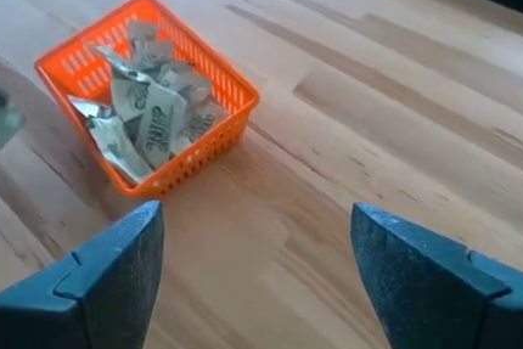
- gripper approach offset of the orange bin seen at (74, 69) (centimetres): 24
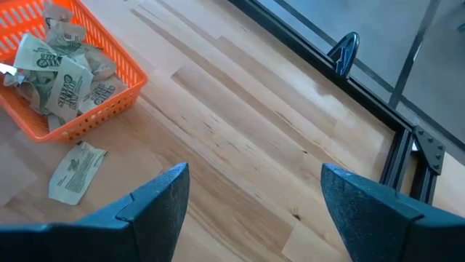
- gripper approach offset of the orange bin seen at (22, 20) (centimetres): 18
